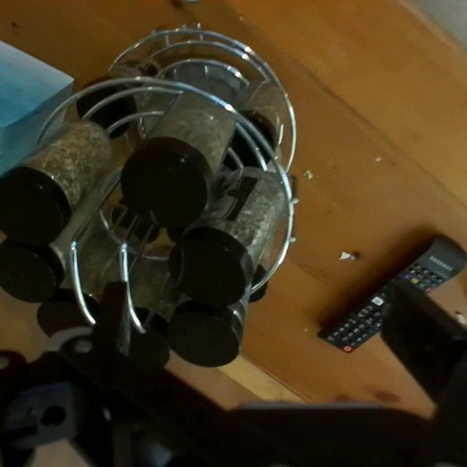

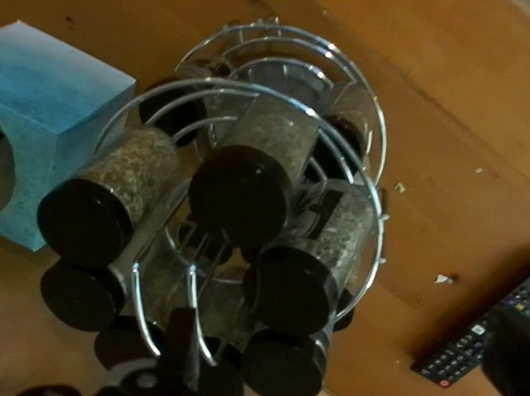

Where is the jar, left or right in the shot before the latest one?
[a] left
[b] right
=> [a]
